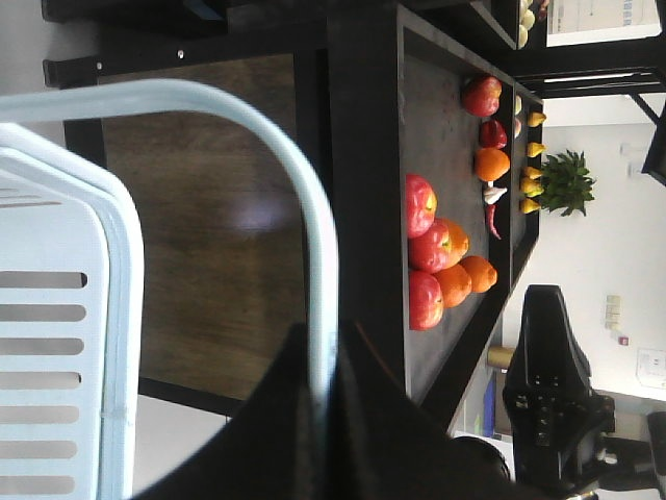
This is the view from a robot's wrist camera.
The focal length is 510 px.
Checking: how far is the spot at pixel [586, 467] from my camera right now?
0.35 m from the camera.
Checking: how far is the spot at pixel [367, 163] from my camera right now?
0.69 m from the camera.
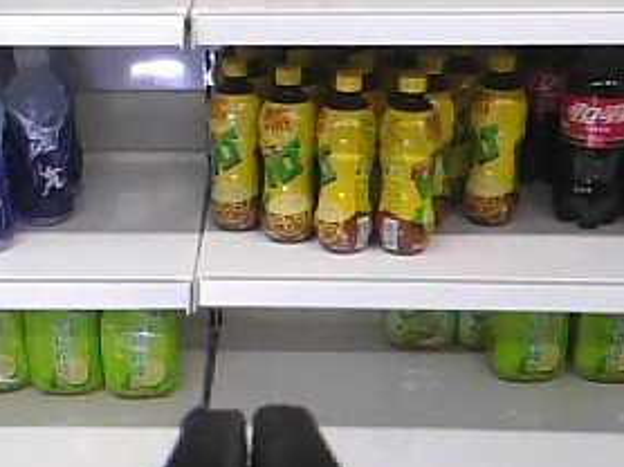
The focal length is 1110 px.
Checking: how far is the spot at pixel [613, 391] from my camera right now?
1.46 m from the camera.
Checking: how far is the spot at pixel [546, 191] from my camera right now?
1.40 m from the camera.
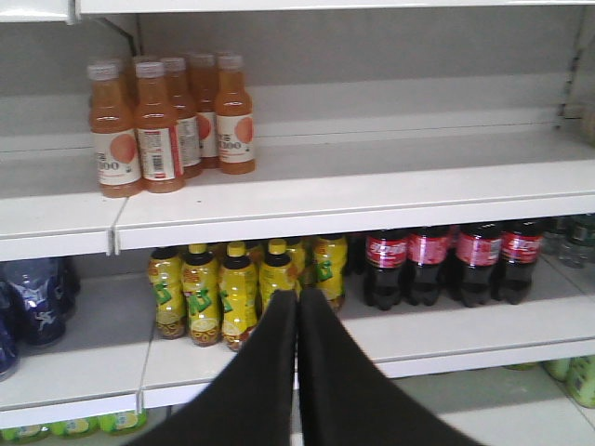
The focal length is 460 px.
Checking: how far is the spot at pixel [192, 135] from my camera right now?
0.77 m from the camera.
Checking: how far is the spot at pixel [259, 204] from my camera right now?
0.69 m from the camera.
